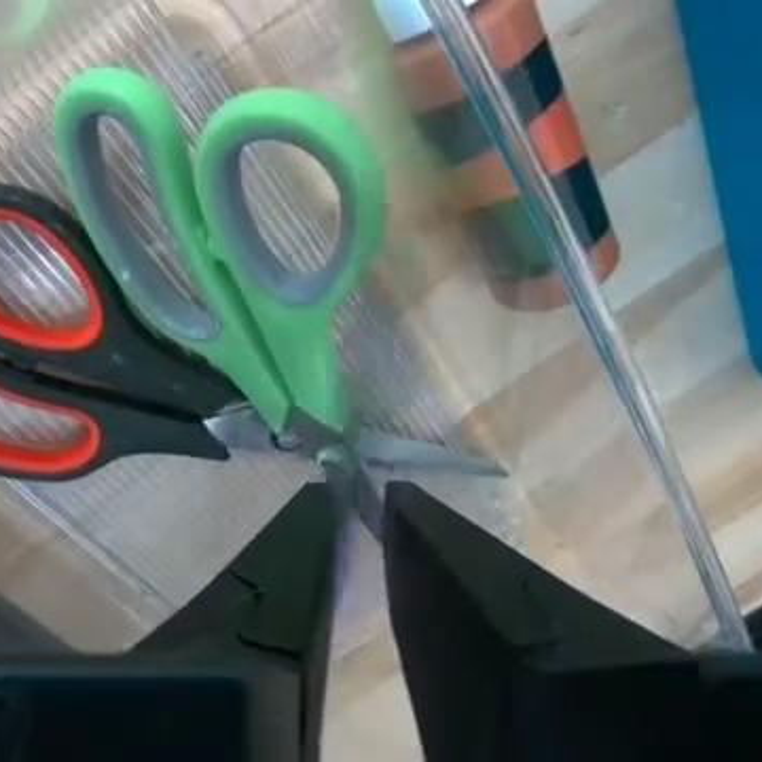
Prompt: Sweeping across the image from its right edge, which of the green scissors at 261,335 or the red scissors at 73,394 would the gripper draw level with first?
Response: the green scissors

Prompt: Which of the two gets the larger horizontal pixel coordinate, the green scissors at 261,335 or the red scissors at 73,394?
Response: the green scissors

